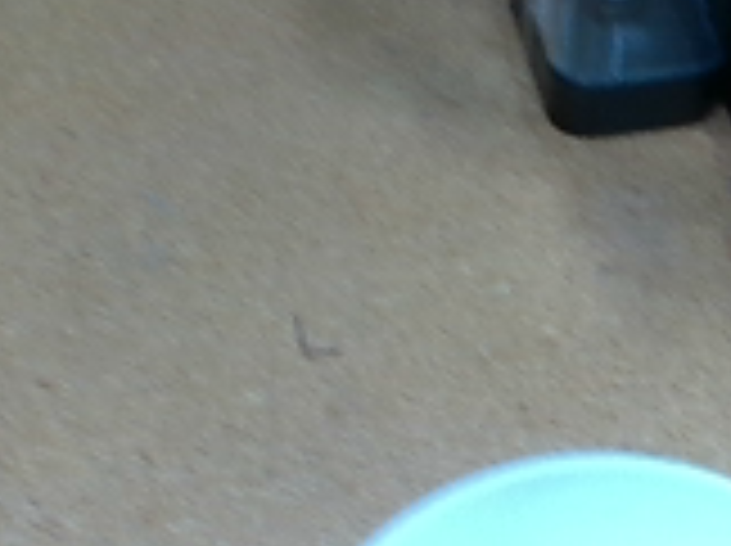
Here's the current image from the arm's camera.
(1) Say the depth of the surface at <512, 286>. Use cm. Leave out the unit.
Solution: 54
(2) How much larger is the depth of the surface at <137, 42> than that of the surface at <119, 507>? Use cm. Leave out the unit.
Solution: 18
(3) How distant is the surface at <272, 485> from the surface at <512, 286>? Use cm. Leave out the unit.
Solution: 13
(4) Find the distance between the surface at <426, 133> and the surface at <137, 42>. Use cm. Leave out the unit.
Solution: 15
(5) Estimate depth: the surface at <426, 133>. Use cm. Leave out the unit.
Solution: 60
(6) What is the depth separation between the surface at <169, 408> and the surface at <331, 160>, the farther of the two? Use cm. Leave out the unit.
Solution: 9
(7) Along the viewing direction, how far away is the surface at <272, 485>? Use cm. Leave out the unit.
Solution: 48
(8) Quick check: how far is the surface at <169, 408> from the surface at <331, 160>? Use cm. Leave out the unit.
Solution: 14
